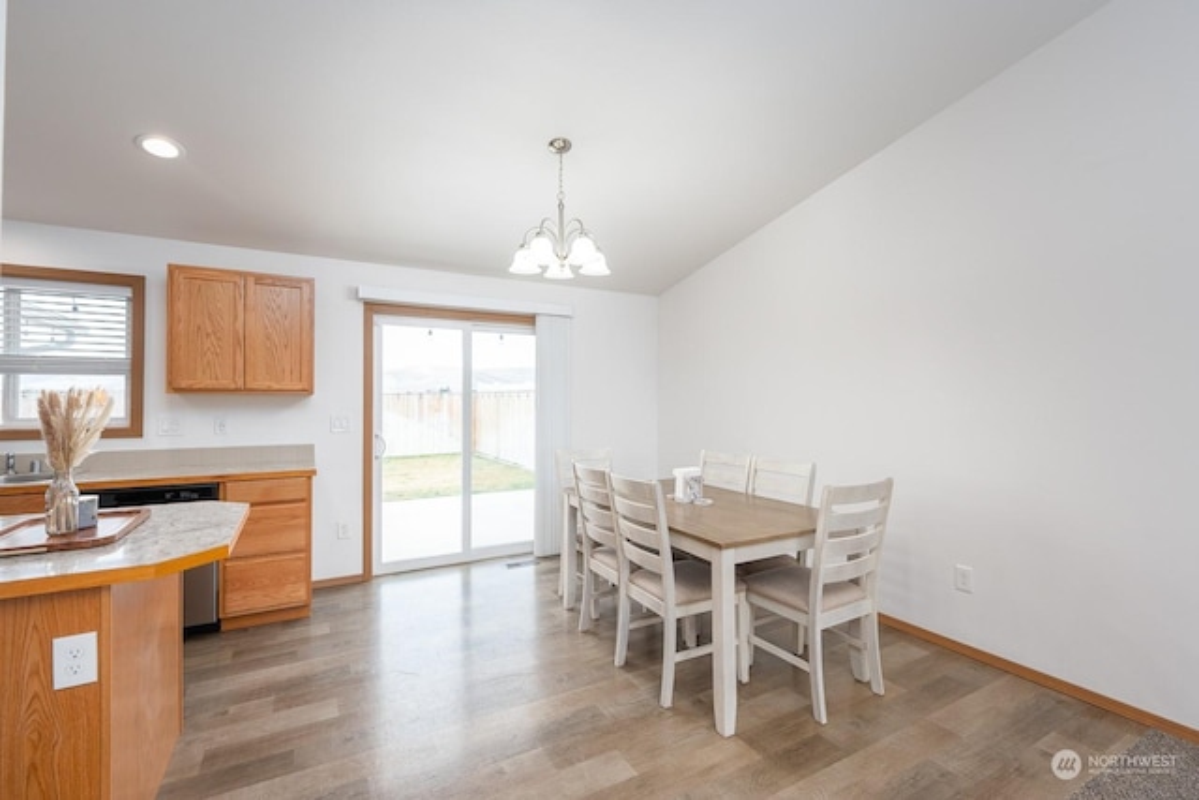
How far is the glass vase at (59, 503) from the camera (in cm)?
152.1
